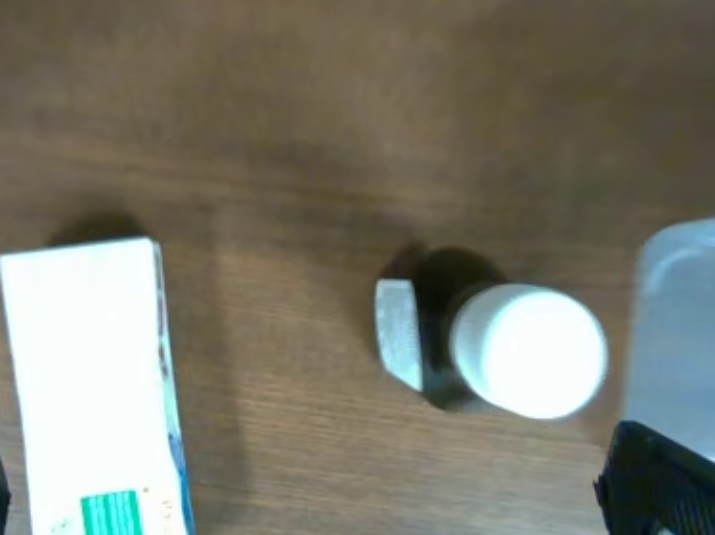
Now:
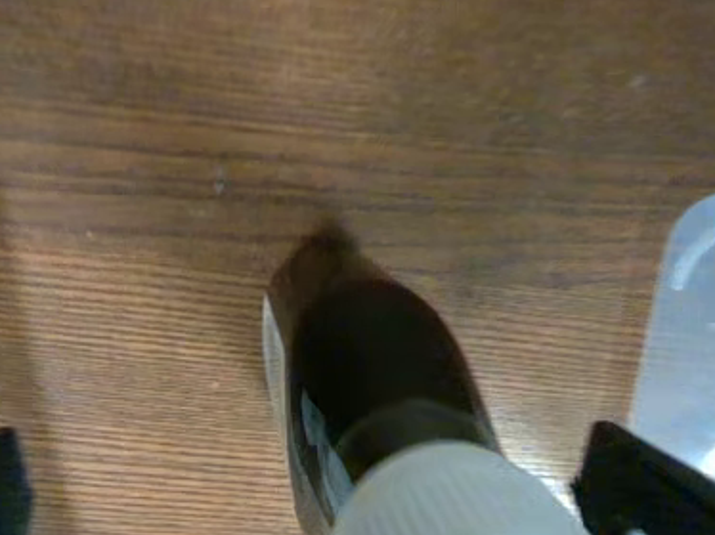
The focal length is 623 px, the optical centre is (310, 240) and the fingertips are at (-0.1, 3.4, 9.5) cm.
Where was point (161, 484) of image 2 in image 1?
[303, 418]
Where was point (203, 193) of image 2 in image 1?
[337, 221]
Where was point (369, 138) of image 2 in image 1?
[441, 187]
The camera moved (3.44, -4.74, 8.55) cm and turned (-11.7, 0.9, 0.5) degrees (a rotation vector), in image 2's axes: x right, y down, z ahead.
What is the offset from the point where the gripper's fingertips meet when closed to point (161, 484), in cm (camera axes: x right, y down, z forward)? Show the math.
In image 1: (303, 418)
Lens distortion: small
Corrected for the turn = (303, 418) rotated by (11.7, -0.9, -0.5) degrees = (295, 286)
Shift in y = 286 − 484 = -198 px
Pixels from centre = 286 − 240 = 46 px
Depth = (focal length × move down − pixels from centre × move ahead) ÷ shift = (623 × (-4.74) − 46 × 8.55) ÷ (-198) = (-2953.02 − 393.3) ÷ (-198) = -3346.32 ÷ (-198) = 16.9 cm
Right of the camera = (x − centre x) × depth ÷ focal length = (161 − 310) × 16.9 ÷ 623 = -4.0 cm
Down from the camera = (y − centre y) × depth ÷ focal length = (484 − 240) × 16.9 ÷ 623 = 6.6 cm
Offset = (right, down, depth) − fingertips = (-4.0, 6.6, 16.9) − (-0.1, 3.4, 9.5) = (-3.9, 3.2, 7.4) cm
Between the fingers? no
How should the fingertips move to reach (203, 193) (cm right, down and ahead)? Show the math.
In image 1: (337, 221)
Lens distortion: small
Corrected for the turn = (337, 221) rotated by (11.7, -0.9, -0.5) degrees = (327, 91)
Shift in x = 327 − 203 = 124 px
Pixels from centre = 327 − 310 = 17 px
Depth = (focal length × move right − pixels from centre × move ahead) ÷ shift = (623 × 3.44 − 17 × 8.55) ÷ 124 = (2143.12 − 145.35) ÷ 124 = 1997.77 ÷ 124 = 16.1 cm
Right of the camera = (x − centre x) × depth ÷ focal length = (203 − 310) × 16.1 ÷ 623 = -2.8 cm
Down from the camera = (y − centre y) × depth ÷ focal length = (193 − 240) × 16.1 ÷ 623 = -1.2 cm
Offset = (right, down, depth) − fingertips = (-2.8, -1.2, 16.1) − (-0.1, 3.4, 9.5) = (-2.7, -4.6, 6.6) cm
Between the fingers? no
